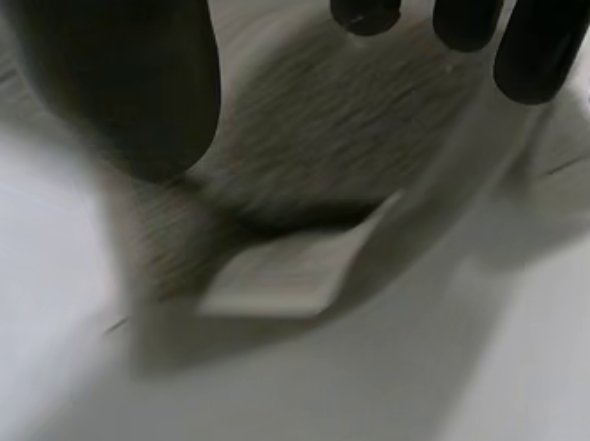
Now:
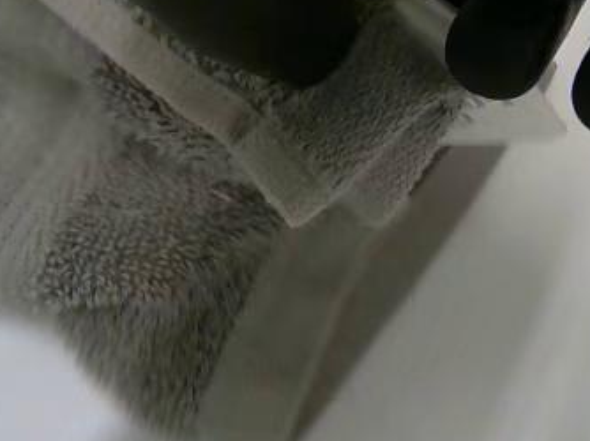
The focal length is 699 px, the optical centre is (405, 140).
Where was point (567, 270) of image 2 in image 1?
out of view
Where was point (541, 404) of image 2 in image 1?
out of view
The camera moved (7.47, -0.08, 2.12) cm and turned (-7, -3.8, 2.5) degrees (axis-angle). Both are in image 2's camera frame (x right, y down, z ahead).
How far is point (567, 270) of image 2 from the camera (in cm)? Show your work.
Match in image 1: out of view, so can't triangulate
Estimated depth: about 24.8 cm
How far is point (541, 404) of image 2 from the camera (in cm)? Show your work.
Match in image 1: out of view, so can't triangulate
Estimated depth: about 21.4 cm
